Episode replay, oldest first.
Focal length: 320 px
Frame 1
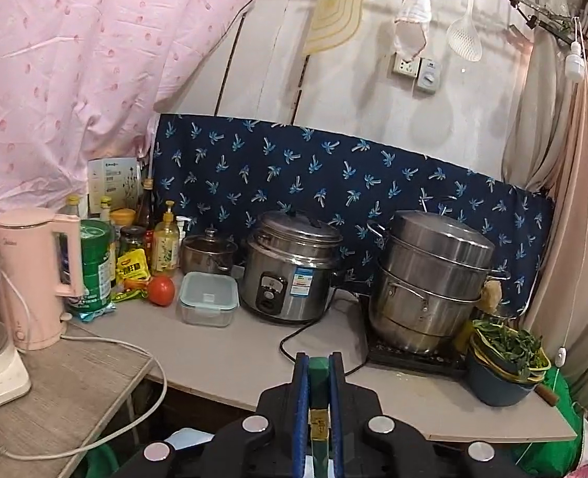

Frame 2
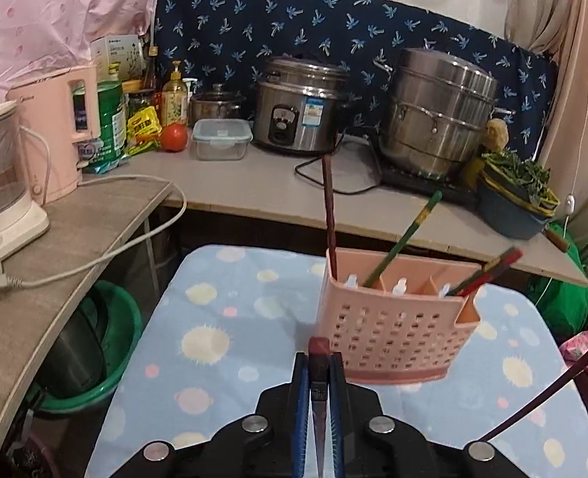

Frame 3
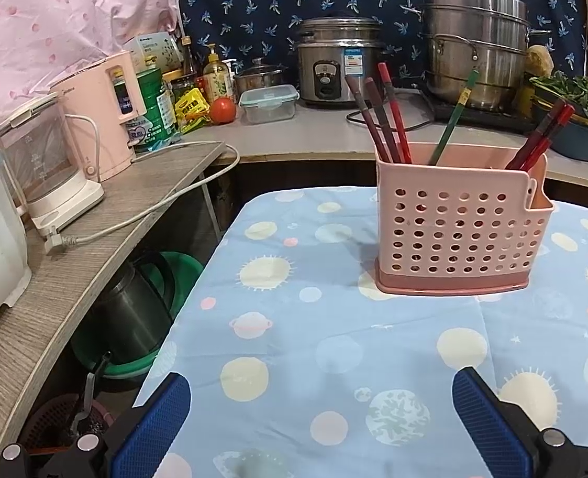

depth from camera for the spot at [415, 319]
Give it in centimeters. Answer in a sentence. The distance between the lens and the spot at [415, 319] is 29.6 cm.
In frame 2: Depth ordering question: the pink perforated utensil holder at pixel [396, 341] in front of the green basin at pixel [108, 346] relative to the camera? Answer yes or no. Yes.
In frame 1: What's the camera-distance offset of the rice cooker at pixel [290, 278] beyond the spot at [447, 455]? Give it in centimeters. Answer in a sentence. The distance from the camera to the rice cooker at pixel [290, 278] exceeds that to the spot at [447, 455] by 73.0 cm.
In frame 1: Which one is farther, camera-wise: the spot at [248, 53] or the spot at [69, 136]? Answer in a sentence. Seen from the camera, of the spot at [248, 53] and the spot at [69, 136] the further one is the spot at [248, 53].
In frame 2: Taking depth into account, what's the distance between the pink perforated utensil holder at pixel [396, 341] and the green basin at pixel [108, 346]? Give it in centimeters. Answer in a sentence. The distance from the pink perforated utensil holder at pixel [396, 341] to the green basin at pixel [108, 346] is 61.6 cm.
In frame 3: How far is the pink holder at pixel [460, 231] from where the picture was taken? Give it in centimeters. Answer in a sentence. From the lens, the pink holder at pixel [460, 231] is about 27.1 cm away.
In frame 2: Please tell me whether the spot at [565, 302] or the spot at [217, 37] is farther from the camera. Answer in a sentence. Comparing how far the spot at [565, 302] and the spot at [217, 37] are from the camera, the farther is the spot at [217, 37].
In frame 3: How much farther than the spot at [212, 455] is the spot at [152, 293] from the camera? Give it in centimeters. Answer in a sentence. Along the optical axis, the spot at [152, 293] is offset behind the spot at [212, 455] by 37.9 cm.
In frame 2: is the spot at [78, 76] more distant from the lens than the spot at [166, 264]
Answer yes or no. No.
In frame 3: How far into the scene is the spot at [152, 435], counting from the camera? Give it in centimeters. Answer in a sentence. The camera sees the spot at [152, 435] at a depth of 7.6 cm.
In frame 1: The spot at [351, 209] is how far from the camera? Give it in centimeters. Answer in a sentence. Looking through the camera, the spot at [351, 209] is about 102.6 cm away.
